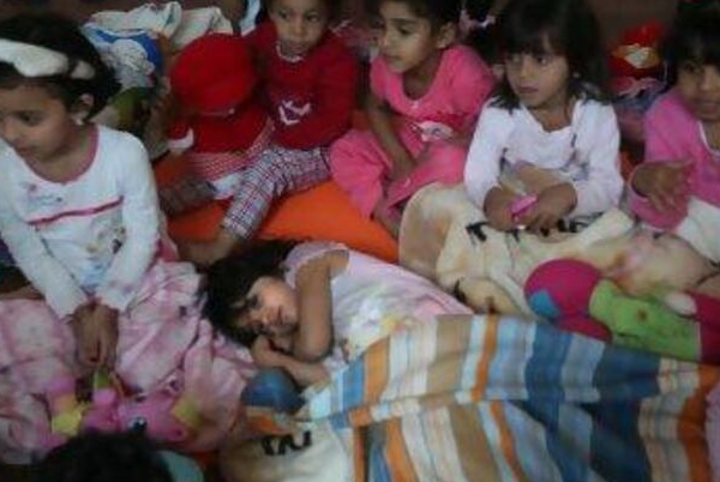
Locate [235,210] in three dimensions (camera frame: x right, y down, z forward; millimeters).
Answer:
(-211, -52, 1824)

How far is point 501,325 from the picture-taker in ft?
4.64

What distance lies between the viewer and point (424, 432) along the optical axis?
1.36 metres

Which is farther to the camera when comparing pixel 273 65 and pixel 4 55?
pixel 273 65

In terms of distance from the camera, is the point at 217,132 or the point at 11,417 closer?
the point at 11,417

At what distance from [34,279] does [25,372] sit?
0.48 ft

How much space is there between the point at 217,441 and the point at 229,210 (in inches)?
18.2

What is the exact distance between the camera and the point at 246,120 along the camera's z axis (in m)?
1.92

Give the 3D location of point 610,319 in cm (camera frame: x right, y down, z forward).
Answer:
(35, 11, 148)

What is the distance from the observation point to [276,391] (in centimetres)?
148

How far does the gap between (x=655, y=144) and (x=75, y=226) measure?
0.91 m

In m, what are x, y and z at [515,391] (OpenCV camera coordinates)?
(0.20, 0.20, 1.38)

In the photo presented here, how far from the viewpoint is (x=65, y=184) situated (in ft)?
5.21

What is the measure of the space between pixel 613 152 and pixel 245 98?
645 millimetres

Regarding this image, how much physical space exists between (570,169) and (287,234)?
0.49 metres

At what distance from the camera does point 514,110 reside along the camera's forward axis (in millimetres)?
1721

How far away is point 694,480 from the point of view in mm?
1315

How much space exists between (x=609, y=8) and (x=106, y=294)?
1.26 m

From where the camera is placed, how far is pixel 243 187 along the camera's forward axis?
1.85 meters

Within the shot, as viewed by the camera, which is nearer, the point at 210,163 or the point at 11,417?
the point at 11,417

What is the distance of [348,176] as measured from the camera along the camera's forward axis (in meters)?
1.87
